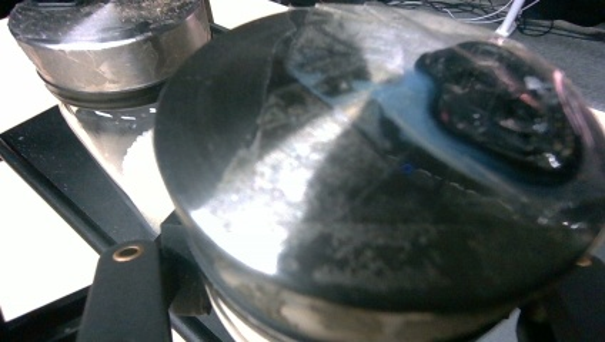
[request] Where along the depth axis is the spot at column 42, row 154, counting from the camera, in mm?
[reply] around 224 mm
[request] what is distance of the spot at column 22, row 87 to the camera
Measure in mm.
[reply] around 288 mm
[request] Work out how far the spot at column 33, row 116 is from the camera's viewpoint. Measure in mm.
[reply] around 257 mm
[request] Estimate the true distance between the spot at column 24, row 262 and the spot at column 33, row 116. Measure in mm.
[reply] around 150 mm
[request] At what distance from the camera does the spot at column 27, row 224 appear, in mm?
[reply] around 183 mm
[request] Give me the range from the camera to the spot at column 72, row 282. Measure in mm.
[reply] around 161 mm
